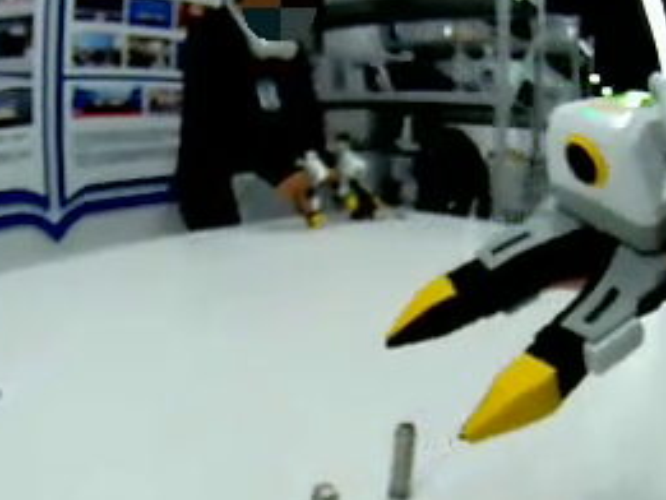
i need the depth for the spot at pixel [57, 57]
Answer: Approx. 201 cm.
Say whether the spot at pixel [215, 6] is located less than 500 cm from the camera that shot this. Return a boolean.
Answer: True
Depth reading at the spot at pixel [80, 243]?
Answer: Approx. 224 cm.
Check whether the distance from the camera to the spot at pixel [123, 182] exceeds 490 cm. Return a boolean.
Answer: False
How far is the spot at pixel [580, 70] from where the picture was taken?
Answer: Approx. 309 cm.
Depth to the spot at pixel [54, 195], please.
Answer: Approx. 212 cm.
